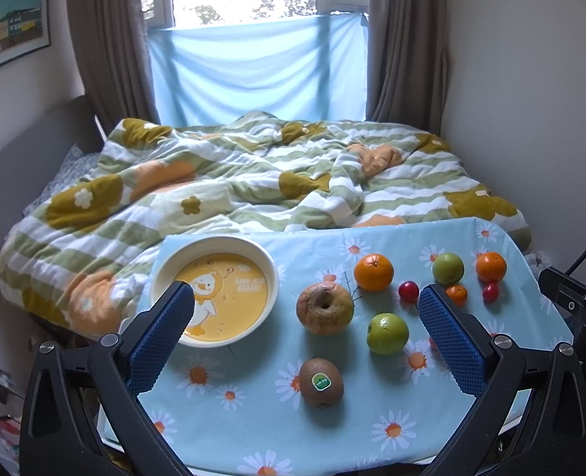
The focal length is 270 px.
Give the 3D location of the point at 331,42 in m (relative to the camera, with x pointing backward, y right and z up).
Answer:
(-1.178, 0.206, 1.088)

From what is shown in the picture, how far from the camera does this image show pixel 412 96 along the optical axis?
1244 millimetres

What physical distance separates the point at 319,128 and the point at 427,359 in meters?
1.122

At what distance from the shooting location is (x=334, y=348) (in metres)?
0.324

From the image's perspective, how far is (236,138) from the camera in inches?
41.99

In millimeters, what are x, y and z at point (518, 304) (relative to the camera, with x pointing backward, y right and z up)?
(-317, 371, -127)

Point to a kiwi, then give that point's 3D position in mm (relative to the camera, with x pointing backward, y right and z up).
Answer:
(321, 382), at (-263, 28, -161)

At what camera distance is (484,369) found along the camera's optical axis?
0.059 metres

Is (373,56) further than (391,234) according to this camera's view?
Yes

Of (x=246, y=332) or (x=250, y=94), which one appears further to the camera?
(x=250, y=94)

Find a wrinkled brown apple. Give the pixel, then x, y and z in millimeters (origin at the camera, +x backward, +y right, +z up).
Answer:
(325, 309), at (-312, 38, -86)

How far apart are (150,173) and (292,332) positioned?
783 millimetres

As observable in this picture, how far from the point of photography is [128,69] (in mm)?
1020

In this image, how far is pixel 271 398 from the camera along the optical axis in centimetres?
28.1

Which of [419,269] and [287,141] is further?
[287,141]

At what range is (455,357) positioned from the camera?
0.077 meters

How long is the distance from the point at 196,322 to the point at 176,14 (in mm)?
1616

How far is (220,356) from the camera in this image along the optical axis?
32.2cm

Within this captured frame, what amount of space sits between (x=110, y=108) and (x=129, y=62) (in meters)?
0.306
